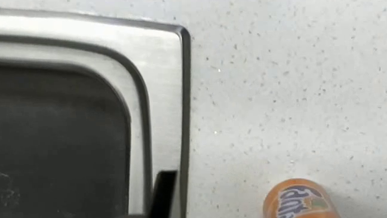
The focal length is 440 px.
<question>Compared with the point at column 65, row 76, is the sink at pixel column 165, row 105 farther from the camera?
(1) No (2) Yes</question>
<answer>1</answer>
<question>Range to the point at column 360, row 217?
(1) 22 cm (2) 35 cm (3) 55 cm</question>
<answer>2</answer>
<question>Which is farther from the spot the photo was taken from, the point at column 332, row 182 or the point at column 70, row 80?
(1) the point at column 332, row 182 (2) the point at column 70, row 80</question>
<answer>2</answer>
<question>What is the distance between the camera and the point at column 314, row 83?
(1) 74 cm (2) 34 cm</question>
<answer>2</answer>
